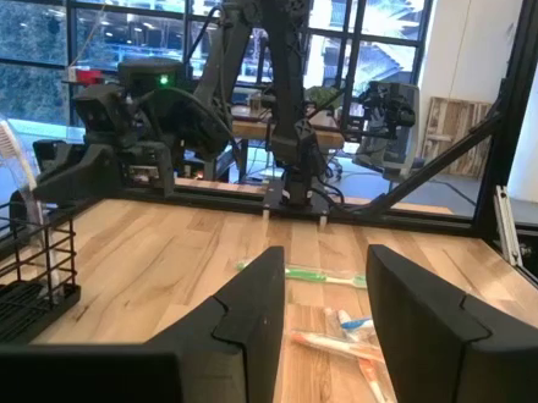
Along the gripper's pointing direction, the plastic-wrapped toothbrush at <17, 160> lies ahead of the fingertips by 9.1 inches.
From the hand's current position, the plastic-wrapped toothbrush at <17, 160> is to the left.
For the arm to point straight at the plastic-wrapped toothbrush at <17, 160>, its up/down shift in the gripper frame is 1.6 inches down.
